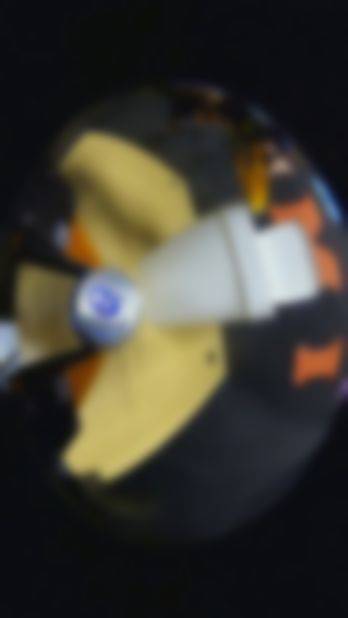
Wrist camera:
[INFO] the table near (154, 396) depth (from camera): 10.5 in
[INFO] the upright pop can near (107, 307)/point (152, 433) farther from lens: Point (152, 433)
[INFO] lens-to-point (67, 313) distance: 7.0 in
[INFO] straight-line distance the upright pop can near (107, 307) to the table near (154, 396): 9.2 in
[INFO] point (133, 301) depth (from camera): 4.8 in
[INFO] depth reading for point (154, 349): 11.5 in
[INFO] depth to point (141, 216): 13.5 in
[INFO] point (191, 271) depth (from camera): 8.1 in
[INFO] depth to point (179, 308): 9.3 in
